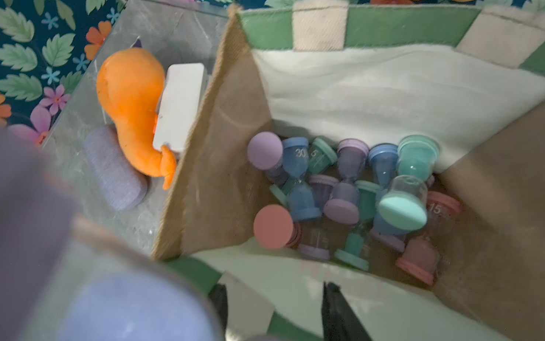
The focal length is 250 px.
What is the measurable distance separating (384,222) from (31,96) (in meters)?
0.69

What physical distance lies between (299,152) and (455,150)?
170mm

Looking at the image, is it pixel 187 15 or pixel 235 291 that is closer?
pixel 235 291

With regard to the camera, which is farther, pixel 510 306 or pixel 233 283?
pixel 510 306

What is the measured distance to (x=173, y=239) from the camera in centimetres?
15.7

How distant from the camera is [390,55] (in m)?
0.19

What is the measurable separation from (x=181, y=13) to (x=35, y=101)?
0.36 meters

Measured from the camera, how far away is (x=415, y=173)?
289mm

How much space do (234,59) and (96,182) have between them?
0.40 metres

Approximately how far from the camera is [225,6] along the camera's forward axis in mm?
486

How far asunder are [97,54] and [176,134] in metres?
0.34

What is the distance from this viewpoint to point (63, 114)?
49.3 centimetres

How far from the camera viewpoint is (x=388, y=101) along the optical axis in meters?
0.24

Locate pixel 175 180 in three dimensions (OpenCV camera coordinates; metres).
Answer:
(-0.060, 0.006, 0.151)

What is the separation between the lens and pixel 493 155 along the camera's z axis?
23.5 centimetres

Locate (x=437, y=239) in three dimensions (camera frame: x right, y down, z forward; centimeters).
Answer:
(20.2, 7.8, 31.7)

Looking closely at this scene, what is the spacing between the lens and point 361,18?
16.4 centimetres

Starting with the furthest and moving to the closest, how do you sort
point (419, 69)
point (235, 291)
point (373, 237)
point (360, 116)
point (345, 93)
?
1. point (373, 237)
2. point (360, 116)
3. point (345, 93)
4. point (419, 69)
5. point (235, 291)

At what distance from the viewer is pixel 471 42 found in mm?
163

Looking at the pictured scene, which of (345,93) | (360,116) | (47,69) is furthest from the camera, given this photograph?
(47,69)

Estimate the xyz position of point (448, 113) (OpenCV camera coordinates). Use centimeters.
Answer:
(16.0, -4.9, 23.0)

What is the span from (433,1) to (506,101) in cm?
21.4

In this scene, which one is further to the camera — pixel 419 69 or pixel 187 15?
pixel 187 15
